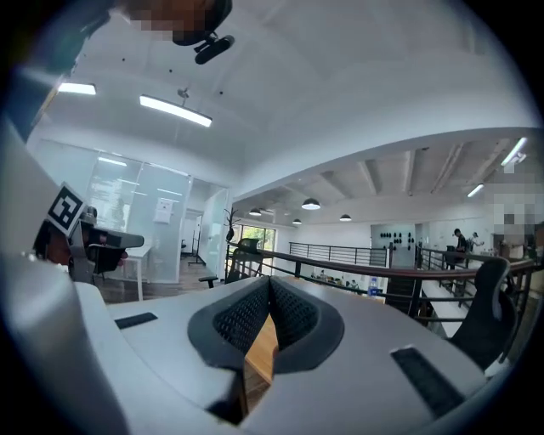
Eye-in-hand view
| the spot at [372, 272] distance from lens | 91.0 centimetres |
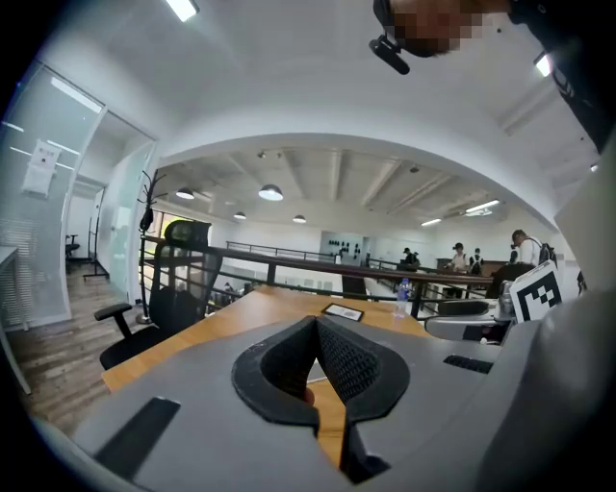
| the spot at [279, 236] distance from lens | 685.9 centimetres |
